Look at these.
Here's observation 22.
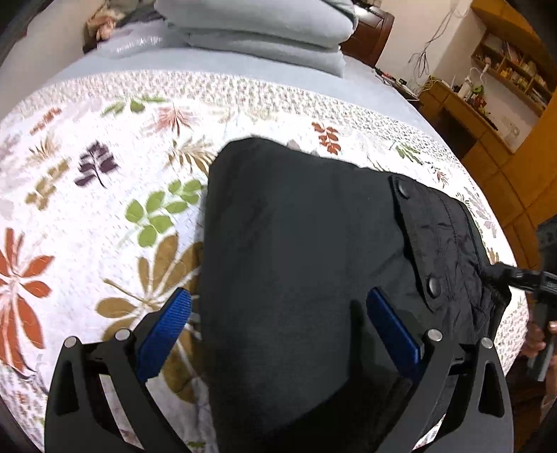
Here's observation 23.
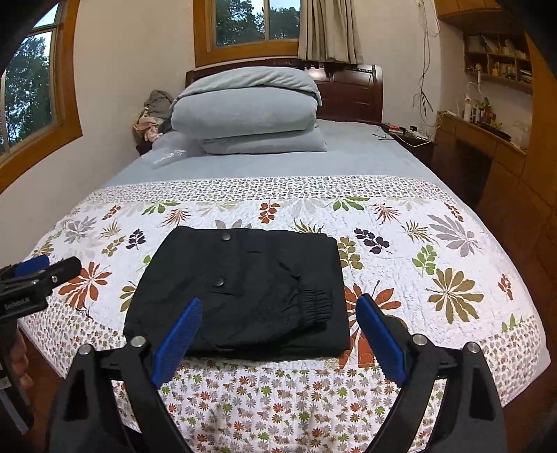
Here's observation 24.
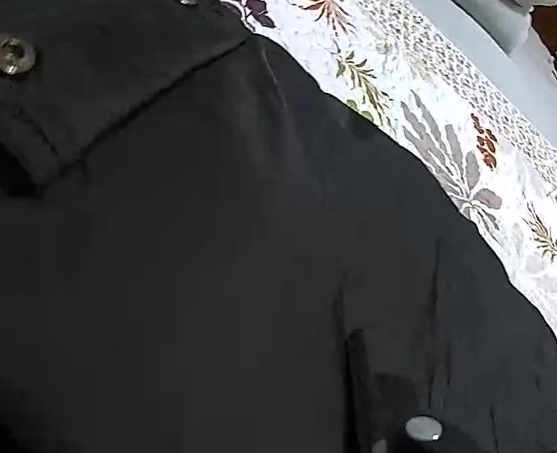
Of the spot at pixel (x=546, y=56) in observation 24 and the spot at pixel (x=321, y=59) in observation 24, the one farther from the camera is the spot at pixel (x=546, y=56) in observation 24.
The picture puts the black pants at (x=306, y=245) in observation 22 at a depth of 12.7 cm.
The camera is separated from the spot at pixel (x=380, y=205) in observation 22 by 15.4 cm.
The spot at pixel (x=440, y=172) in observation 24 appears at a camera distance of 40.7 cm.
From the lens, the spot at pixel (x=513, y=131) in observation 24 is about 64.4 cm away.
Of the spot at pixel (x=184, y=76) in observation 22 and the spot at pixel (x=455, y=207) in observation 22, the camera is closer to the spot at pixel (x=455, y=207) in observation 22.
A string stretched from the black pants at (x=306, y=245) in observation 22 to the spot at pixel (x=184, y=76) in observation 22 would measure 52.3 cm.
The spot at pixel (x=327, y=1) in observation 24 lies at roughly 43.4 cm from the camera.
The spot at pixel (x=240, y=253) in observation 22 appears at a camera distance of 12.5 cm.
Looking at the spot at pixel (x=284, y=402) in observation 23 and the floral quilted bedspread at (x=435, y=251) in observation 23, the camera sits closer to the spot at pixel (x=284, y=402) in observation 23.
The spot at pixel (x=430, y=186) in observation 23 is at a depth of 63.6 cm.
